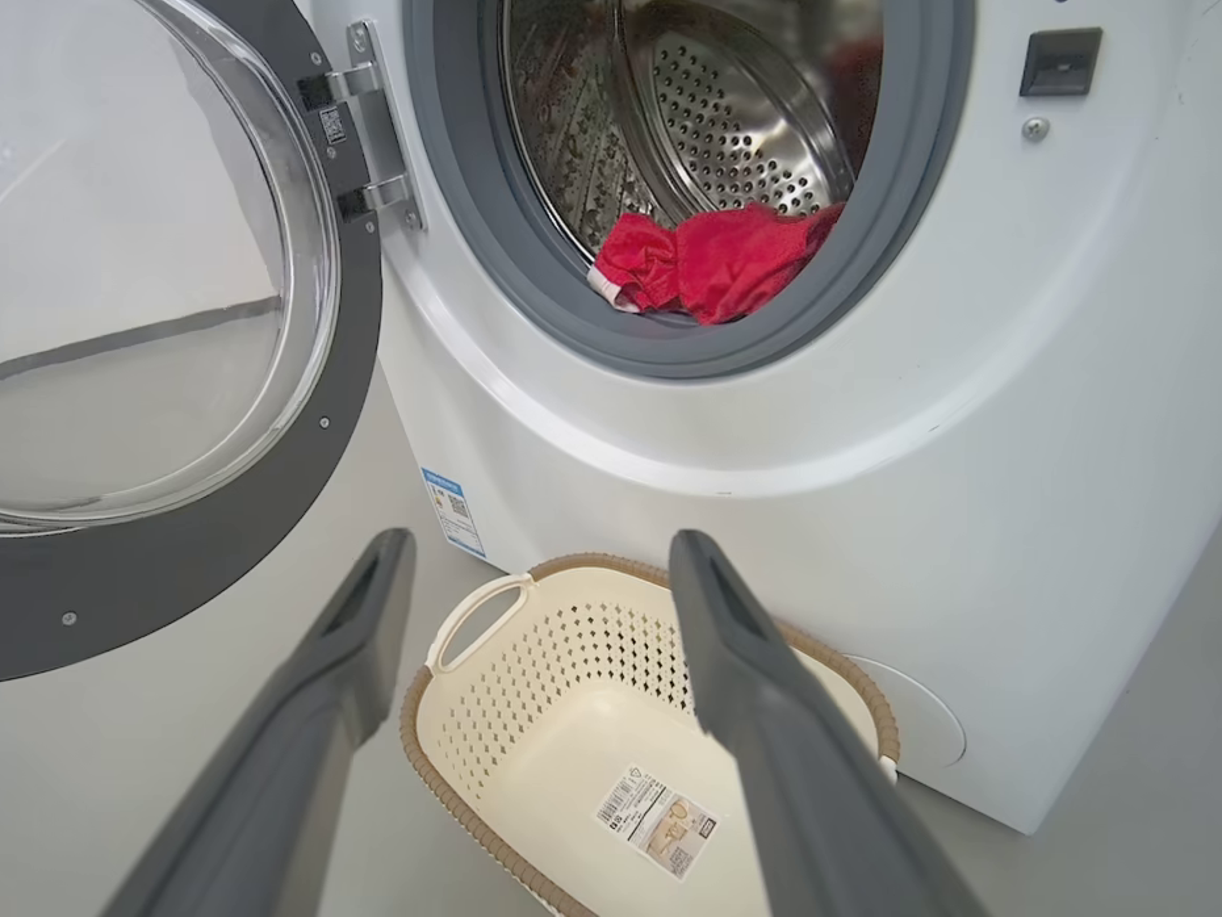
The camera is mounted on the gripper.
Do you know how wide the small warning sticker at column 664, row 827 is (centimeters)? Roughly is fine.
approx. 5 cm
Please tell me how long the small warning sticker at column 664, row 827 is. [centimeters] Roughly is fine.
approx. 8 cm
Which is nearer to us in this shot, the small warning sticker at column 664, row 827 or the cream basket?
the small warning sticker
